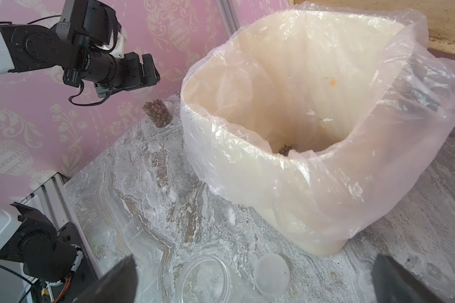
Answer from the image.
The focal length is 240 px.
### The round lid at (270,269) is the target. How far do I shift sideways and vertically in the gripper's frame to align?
Move 2.5 centimeters right and 26.1 centimeters down.

